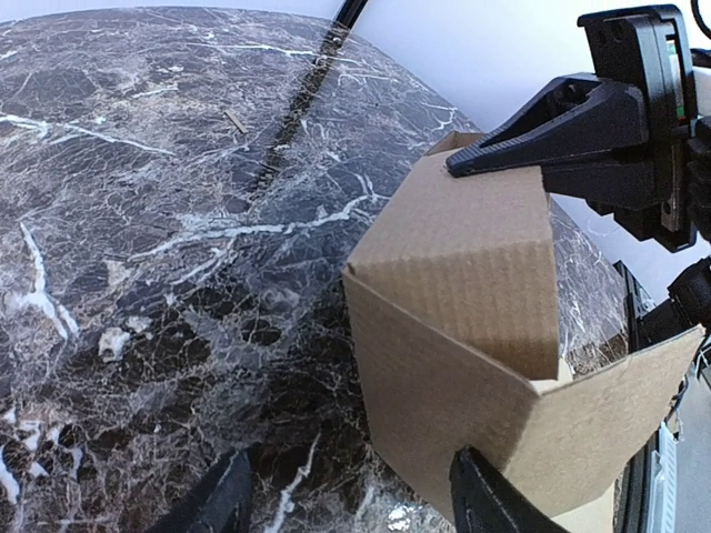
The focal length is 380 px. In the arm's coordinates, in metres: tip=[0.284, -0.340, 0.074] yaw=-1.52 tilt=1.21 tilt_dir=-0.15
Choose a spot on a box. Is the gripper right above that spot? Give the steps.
Box: pixel (450, 274)
Spot straight below the gripper: (281, 496)
Offset right in the picture ≈ 0.007 m
Offset up in the picture ≈ 0.042 m
Picture right, in the arm's axes = (cos(yaw), sin(yaw)) = (cos(-1.52), sin(-1.52)) = (0.051, -0.999)
Picture up, in the arm's axes = (-sin(yaw), cos(yaw)) = (0.999, 0.051)
Move = offset right * picture right + offset up * picture up = 0.007 * (0.051, -0.999) + 0.042 * (0.999, 0.051) = (0.042, -0.005) m
Target = tip + move = (0.284, -0.340) + (0.042, -0.005) = (0.326, -0.345) m
Distance to move = sqrt(0.042^2 + (-0.005)^2) = 0.042 m
Lined up (within 0.02 m)? 0.042 >= 0.02, so no
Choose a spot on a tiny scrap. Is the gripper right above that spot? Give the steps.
Tiny scrap: pixel (228, 111)
Spot straight below the gripper: (281, 496)
Offset right in the picture ≈ -0.077 m
Offset up in the picture ≈ 0.253 m
Picture right, in the arm's axes = (cos(yaw), sin(yaw)) = (cos(-1.52), sin(-1.52)) = (0.051, -0.999)
Picture up, in the arm's axes = (-sin(yaw), cos(yaw)) = (0.999, 0.051)
Move = offset right * picture right + offset up * picture up = -0.077 * (0.051, -0.999) + 0.253 * (0.999, 0.051) = (0.249, 0.090) m
Target = tip + move = (0.284, -0.340) + (0.249, 0.090) = (0.533, -0.250) m
Distance to move = sqrt(0.249^2 + 0.090^2) = 0.265 m
Lined up (within 0.02 m)? 0.265 >= 0.02, so no
